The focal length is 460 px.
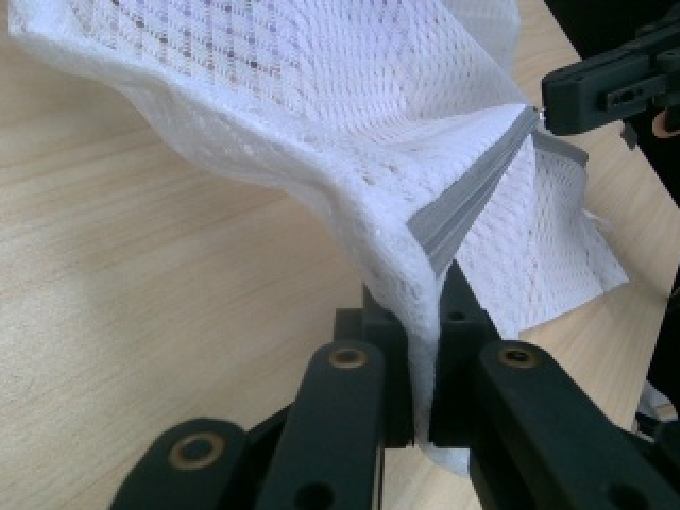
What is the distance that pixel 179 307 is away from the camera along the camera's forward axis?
0.134 m

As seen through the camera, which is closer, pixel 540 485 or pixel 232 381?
pixel 540 485

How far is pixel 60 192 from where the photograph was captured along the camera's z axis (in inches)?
4.99

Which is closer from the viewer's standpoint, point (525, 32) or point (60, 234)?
point (60, 234)

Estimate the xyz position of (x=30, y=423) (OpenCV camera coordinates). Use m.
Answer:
(-0.069, 0.038, 0.105)

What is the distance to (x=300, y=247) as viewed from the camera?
16.7 centimetres

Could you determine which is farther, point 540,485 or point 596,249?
point 596,249

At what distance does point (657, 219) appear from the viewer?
0.436m

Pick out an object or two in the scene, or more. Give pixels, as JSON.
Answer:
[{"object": "mesh bag", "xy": [336, 96]}]

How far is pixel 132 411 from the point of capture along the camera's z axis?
118 mm

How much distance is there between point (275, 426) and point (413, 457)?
109mm

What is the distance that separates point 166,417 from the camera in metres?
0.122

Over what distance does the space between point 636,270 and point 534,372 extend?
35.4 centimetres

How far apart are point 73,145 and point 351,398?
4.56 inches

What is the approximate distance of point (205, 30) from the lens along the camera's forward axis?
15.7cm

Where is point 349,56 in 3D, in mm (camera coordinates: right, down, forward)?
(4, -86, 200)

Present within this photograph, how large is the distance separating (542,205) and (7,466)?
0.264 meters

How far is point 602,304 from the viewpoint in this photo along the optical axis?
0.972ft
